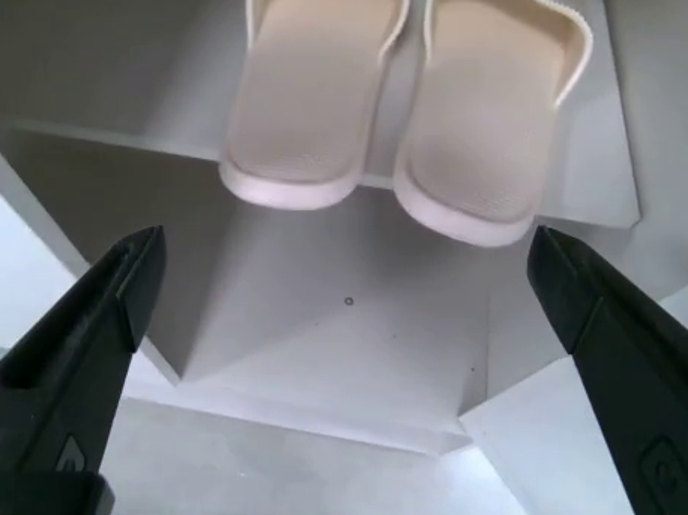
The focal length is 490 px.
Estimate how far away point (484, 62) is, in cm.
25.4
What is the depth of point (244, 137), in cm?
24.4
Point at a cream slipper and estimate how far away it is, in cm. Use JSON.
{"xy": [508, 42], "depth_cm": 25.8}
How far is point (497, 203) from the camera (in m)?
0.226
